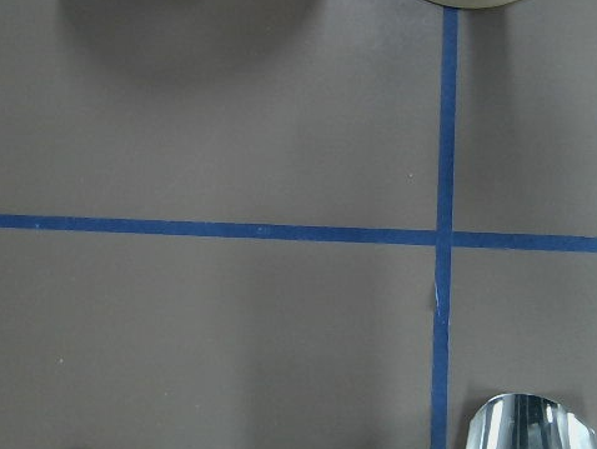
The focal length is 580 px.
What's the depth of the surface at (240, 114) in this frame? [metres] 0.406 metres.
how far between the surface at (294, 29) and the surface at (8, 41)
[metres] roughly 0.221 metres
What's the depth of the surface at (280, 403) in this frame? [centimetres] Depth: 38.4 centimetres.
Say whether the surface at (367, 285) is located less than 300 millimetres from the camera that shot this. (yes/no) No
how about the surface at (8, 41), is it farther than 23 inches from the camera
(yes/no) No
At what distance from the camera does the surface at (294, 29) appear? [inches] 15.9 inches.
